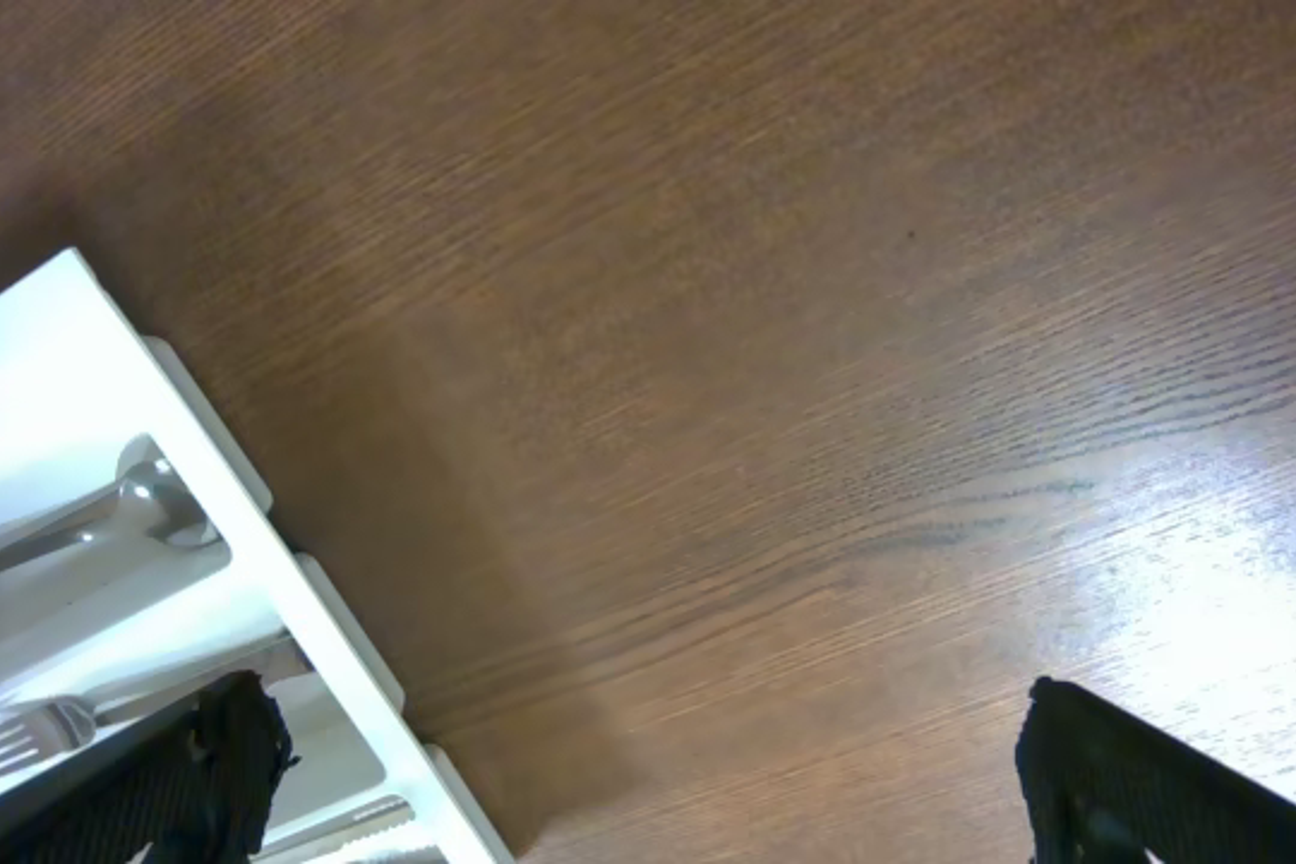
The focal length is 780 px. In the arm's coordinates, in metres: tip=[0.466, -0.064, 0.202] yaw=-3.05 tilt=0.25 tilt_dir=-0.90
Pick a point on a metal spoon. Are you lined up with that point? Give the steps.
Metal spoon: pixel (142, 505)
Spot straight below the gripper: (724, 402)
Error right in the image ≈ -0.242 m
Error up in the image ≈ -0.049 m
Image right, in the arm's axes = (cos(yaw), sin(yaw)) = (cos(-3.05), sin(-3.05)) = (-0.996, -0.091)
Image up, in the arm's axes = (-sin(yaw), cos(yaw)) = (0.091, -0.996)
Move = error right × image right + error up × image up = -0.242 × (-0.996, -0.091) + (-0.049) × (0.091, -0.996) = (0.237, 0.071) m
Goal = tip + move = (0.466, -0.064) + (0.237, 0.071) = (0.703, 0.007) m
Distance to move = √(0.237² + 0.071²) = 0.247 m
Lined up (within 0.02 m)? 0.247 ≥ 0.02, so no
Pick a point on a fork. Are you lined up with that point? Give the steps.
Fork: pixel (54, 728)
Spot straight below the gripper: (724, 402)
Error right in the image ≈ -0.293 m
Error up in the image ≈ -0.154 m
Image right, in the arm's axes = (cos(yaw), sin(yaw)) = (cos(-3.05), sin(-3.05)) = (-0.996, -0.091)
Image up, in the arm's axes = (-sin(yaw), cos(yaw)) = (0.091, -0.996)
Move = error right × image right + error up × image up = -0.293 × (-0.996, -0.091) + (-0.154) × (0.091, -0.996) = (0.278, 0.180) m
Goal = tip + move = (0.466, -0.064) + (0.278, 0.180) = (0.744, 0.116) m
Distance to move = √(0.278² + 0.180²) = 0.331 m
Lined up (within 0.02 m)? 0.331 ≥ 0.02, so no
